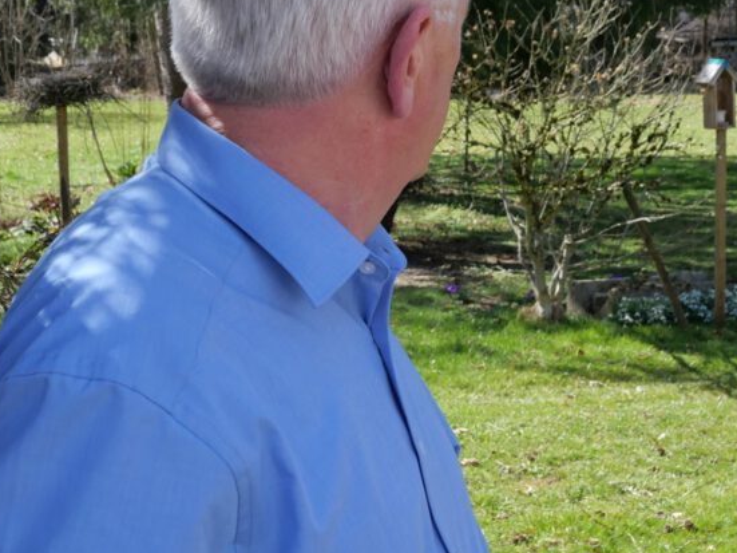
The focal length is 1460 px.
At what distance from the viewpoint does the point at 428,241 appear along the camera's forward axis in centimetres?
1462

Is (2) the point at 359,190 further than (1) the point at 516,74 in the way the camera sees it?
No

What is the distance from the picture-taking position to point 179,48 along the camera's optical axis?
4.52 ft

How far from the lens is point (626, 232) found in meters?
14.4

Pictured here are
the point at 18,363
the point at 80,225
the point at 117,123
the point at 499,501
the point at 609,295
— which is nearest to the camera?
the point at 18,363

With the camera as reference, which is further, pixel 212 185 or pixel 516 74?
pixel 516 74

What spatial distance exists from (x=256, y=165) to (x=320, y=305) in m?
0.14

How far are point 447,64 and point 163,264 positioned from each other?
1.18 ft

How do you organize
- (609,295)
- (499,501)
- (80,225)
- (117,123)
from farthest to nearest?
(117,123)
(609,295)
(499,501)
(80,225)

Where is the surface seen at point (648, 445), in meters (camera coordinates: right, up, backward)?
(1.49, -0.90, -7.75)

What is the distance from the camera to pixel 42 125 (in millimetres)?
23637

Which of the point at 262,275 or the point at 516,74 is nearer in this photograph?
the point at 262,275

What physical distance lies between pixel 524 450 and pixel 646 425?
91 centimetres

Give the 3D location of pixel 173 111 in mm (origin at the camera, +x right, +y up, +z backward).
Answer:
(-180, 153, -1368)

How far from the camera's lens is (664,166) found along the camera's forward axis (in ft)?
64.9

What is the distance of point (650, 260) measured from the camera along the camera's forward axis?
1298cm

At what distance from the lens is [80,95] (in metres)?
12.9

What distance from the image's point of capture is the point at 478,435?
314 inches

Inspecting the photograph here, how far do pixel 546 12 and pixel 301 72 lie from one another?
1123 cm

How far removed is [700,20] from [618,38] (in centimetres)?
560

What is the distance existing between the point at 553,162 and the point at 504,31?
5.35 feet

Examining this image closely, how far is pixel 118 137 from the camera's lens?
19.8 m

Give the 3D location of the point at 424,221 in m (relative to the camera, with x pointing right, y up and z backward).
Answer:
(0.61, 0.59, -15.63)
